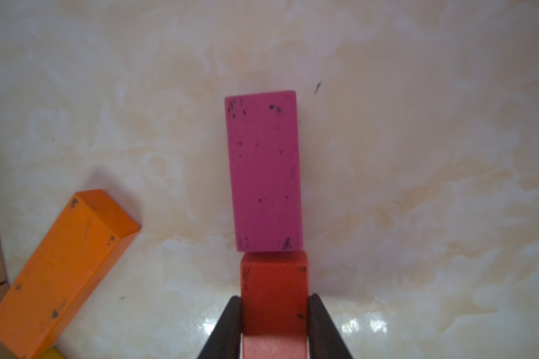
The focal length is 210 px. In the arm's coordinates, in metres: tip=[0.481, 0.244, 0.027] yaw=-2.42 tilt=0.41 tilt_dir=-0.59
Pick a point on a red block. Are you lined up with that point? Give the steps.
Red block: pixel (274, 285)
Going straight down, the gripper lands at: (271, 307)
Gap right in the image ≈ 0.002 m
Gap up in the image ≈ 0.014 m
Image right, in the arm's axes = (cos(yaw), sin(yaw)) = (cos(-2.42), sin(-2.42)) = (-0.751, -0.661)
Image up, in the arm's axes = (-sin(yaw), cos(yaw)) = (0.661, -0.751)
Move = gap right × image right + gap up × image up = 0.002 × (-0.751, -0.661) + 0.014 × (0.661, -0.751) = (0.008, -0.012) m
New position = tip + move = (0.481, 0.244) + (0.008, -0.012) = (0.489, 0.232) m
Length of the move = √(0.008² + (-0.012)²) = 0.014 m
Lined up (within 0.02 m)? 0.014 < 0.02, so yes
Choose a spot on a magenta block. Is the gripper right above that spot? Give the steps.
Magenta block: pixel (264, 168)
Going straight down, the gripper lands at: (271, 307)
Gap right in the image ≈ -0.003 m
Gap up in the image ≈ 0.059 m
Image right, in the arm's axes = (cos(yaw), sin(yaw)) = (cos(-2.42), sin(-2.42)) = (-0.751, -0.661)
Image up, in the arm's axes = (-sin(yaw), cos(yaw)) = (0.661, -0.751)
Move = gap right × image right + gap up × image up = -0.003 × (-0.751, -0.661) + 0.059 × (0.661, -0.751) = (0.041, -0.042) m
New position = tip + move = (0.481, 0.244) + (0.041, -0.042) = (0.522, 0.202) m
Length of the move = √(0.041² + (-0.042)²) = 0.059 m
Lined up (within 0.02 m)? 0.059 ≥ 0.02, so no
